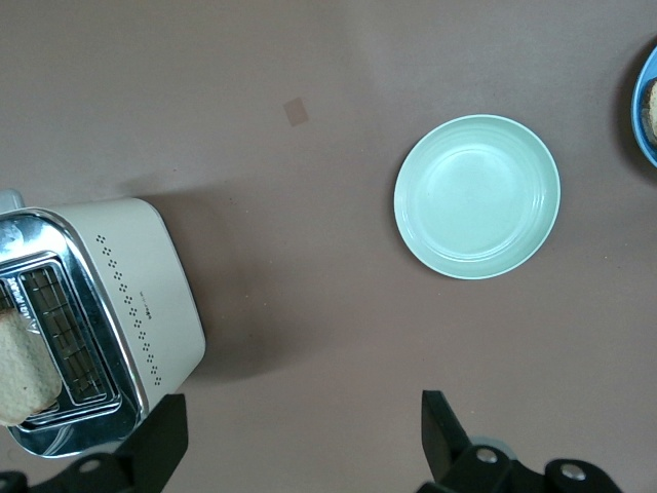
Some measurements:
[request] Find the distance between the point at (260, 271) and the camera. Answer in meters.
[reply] Its depth is about 0.541 m.
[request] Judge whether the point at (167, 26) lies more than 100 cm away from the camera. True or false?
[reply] False.
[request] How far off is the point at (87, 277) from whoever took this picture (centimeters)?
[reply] Estimated at 36.4 cm.
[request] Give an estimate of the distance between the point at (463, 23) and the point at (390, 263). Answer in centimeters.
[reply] Looks like 30.3 cm.
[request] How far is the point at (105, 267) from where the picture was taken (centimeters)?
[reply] 38.1 cm or so.
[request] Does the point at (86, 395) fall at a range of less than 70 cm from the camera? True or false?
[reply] True.
